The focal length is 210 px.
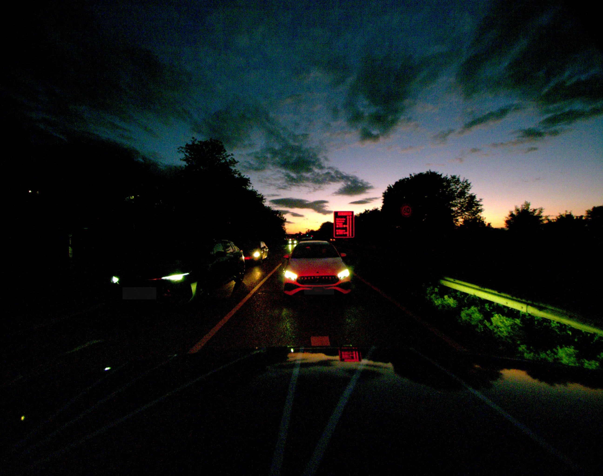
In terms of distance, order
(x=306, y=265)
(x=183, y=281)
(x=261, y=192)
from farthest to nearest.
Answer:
(x=261, y=192), (x=306, y=265), (x=183, y=281)

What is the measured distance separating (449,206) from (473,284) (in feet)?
94.1

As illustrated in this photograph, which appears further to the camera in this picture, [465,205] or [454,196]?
[465,205]

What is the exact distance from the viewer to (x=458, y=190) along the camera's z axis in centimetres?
2758

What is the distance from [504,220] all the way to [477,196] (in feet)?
22.6

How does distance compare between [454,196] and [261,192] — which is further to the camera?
[261,192]

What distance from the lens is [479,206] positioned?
28.7 m

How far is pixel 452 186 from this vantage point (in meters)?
28.9

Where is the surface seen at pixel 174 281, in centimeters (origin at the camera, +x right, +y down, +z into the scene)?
(-262, 84, 431)

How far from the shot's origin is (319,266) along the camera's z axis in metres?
5.76

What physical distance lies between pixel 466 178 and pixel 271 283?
108ft

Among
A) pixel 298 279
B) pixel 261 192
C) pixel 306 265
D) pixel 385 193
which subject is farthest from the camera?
pixel 261 192

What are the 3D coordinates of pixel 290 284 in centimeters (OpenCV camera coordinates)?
(-29, 109, 517)

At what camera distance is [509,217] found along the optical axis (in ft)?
98.9

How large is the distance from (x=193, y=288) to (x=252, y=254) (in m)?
8.56

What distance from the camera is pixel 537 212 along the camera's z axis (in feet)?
91.4

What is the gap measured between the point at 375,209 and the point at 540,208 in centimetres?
2933

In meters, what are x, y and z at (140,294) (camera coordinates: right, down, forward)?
(-3.23, 1.08, 4.22)

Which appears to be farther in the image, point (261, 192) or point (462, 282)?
point (261, 192)

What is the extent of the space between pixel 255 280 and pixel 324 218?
740 inches

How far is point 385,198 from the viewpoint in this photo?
130ft

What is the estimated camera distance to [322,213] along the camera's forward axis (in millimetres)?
26447

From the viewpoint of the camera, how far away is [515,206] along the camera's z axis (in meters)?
29.0
